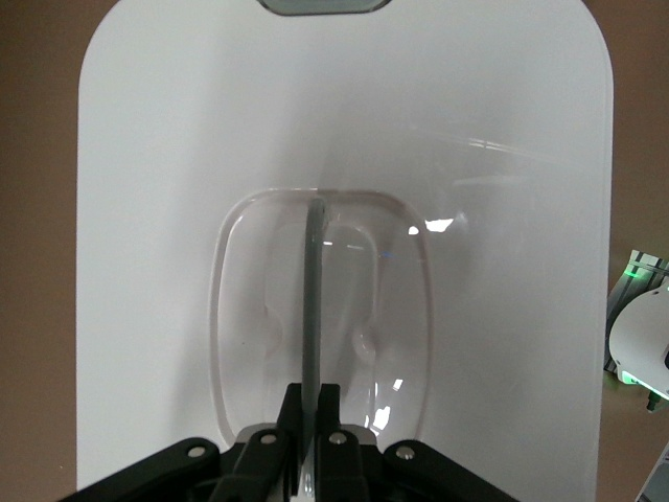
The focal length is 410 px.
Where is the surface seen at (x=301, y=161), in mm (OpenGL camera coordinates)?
(-18, 46, -196)

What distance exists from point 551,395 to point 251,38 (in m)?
0.22

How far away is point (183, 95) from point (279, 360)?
131mm

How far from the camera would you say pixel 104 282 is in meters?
0.18

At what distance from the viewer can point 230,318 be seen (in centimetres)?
19.8

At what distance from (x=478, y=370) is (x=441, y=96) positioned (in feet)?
0.43

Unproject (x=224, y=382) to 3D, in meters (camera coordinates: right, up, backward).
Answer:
(-0.055, -0.062, -0.197)

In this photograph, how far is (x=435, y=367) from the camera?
198 mm

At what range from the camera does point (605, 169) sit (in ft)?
0.58

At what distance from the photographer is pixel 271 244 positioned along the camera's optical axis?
19.7 centimetres

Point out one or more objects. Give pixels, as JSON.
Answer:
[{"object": "clear recessed handle", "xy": [314, 293]}]

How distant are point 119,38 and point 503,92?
169 mm

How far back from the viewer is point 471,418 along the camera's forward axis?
19.4 cm

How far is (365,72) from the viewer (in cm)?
18.7

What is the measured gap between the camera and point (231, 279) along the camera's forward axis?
19.8cm
